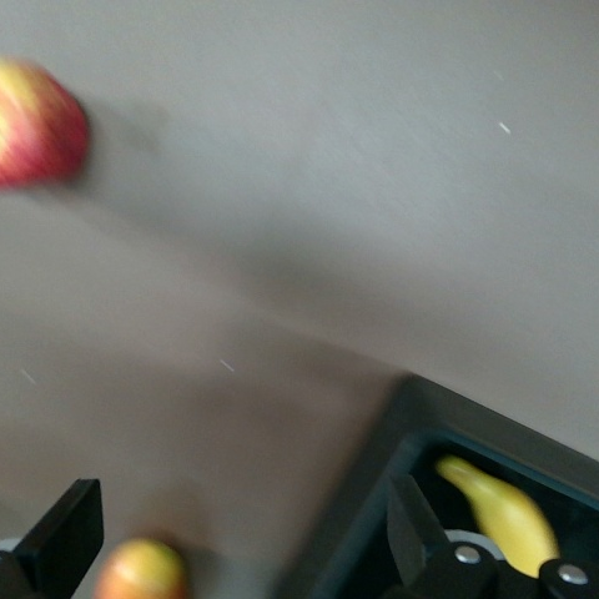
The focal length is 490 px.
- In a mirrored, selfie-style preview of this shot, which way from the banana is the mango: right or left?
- right
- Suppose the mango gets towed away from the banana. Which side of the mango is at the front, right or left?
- left
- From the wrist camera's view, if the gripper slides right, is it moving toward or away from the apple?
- away from
